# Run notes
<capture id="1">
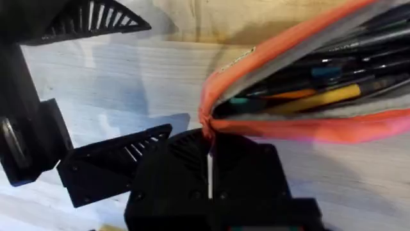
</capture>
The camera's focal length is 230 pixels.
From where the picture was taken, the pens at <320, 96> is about 202 mm away.
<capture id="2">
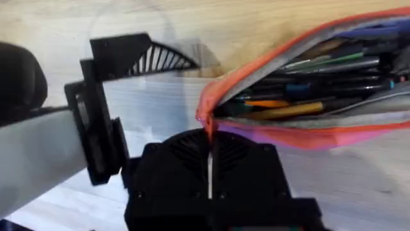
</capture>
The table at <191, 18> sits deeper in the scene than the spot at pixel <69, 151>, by 128 mm.
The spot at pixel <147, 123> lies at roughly 370 mm from the camera.
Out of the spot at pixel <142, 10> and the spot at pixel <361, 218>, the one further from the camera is the spot at pixel <142, 10>.
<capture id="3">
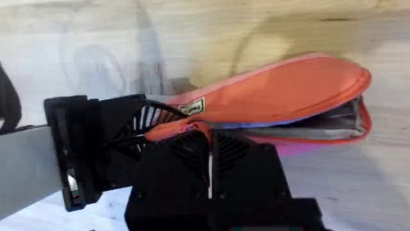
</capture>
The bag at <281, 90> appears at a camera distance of 210 mm.
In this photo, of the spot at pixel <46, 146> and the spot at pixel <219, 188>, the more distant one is the spot at pixel <46, 146>.
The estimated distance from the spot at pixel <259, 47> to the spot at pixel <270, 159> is 181 mm.
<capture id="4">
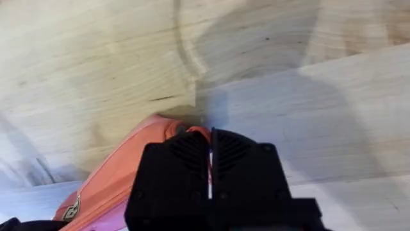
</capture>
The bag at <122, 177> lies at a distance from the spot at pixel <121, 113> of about 73 mm.
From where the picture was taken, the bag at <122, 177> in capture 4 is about 246 mm away.
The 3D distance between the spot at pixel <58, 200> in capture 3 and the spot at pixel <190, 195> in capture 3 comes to 457 mm.
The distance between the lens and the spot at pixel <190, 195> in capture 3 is 110 mm.
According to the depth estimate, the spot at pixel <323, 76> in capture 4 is 219 mm from the camera.
